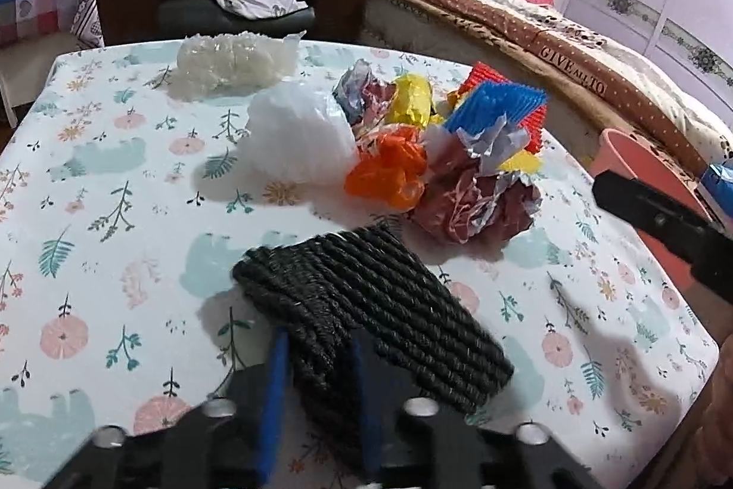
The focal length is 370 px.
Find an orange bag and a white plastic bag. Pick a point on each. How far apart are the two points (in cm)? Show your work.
Orange bag: at (391, 166), depth ≈ 18.4 cm
White plastic bag: at (298, 137), depth ≈ 17.8 cm
Offset in the image plane ≈ 4.9 cm
Depth offset = 18.4 - 17.8 = 0.6 cm
Total distance = sqrt(offset in the image plane^2 + depth offset^2) = sqrt(4.9^2 + 0.6^2) = 4.9 cm
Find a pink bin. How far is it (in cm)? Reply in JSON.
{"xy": [623, 164], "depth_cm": 27.1}
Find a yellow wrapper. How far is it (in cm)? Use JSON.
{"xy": [411, 107], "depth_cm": 25.5}
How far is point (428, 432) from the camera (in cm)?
6.9
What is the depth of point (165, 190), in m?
0.188
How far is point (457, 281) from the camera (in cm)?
17.7
